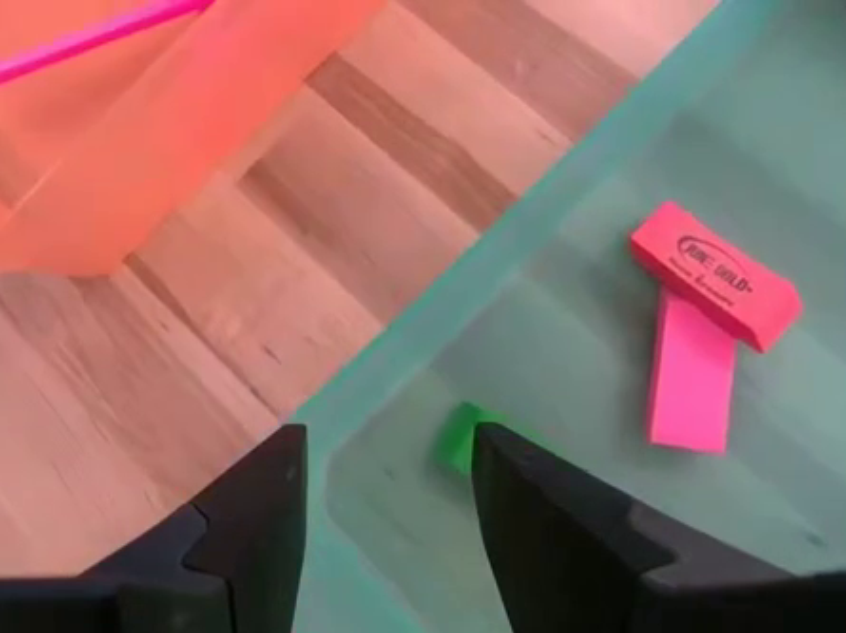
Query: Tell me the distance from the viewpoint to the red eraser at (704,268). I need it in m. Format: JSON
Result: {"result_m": 0.181}
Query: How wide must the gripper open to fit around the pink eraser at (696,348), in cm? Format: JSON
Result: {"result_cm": 2.2}
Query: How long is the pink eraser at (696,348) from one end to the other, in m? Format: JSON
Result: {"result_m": 0.042}
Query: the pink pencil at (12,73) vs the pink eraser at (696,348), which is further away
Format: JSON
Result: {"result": "pink pencil"}
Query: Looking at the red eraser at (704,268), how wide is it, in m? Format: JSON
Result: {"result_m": 0.022}
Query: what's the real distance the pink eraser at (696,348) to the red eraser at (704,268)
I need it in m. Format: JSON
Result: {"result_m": 0.024}
